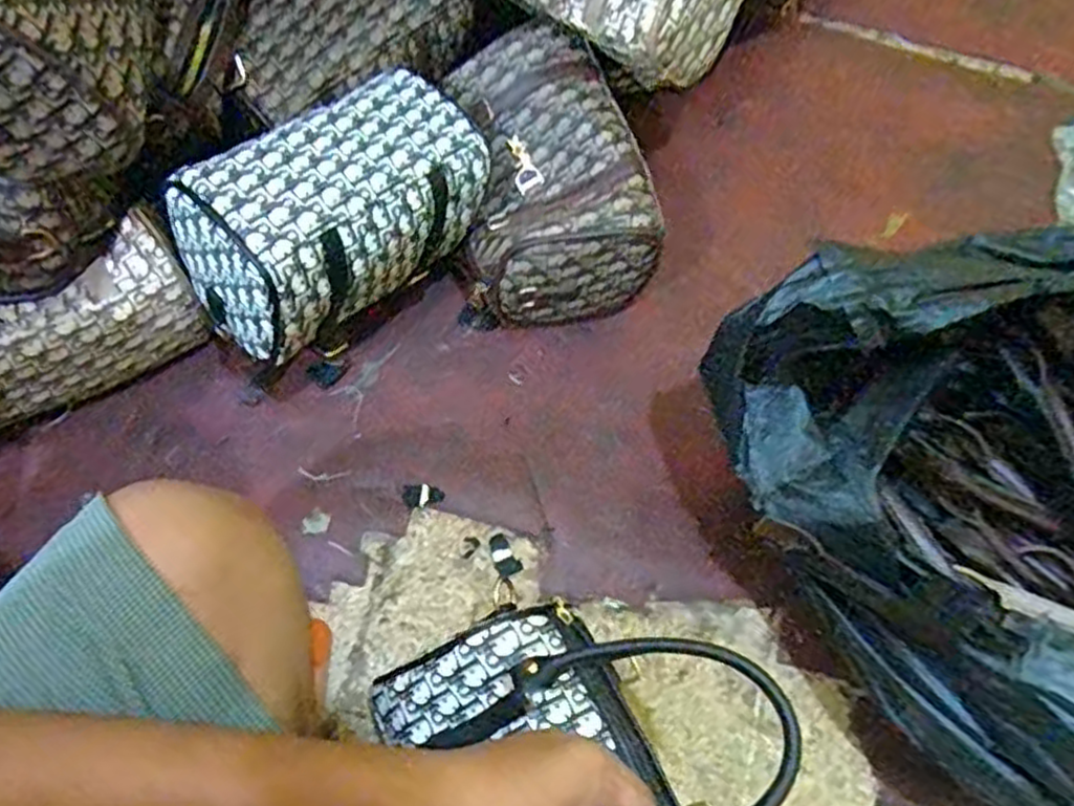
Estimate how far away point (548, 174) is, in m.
0.582
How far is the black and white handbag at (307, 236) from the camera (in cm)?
56.2
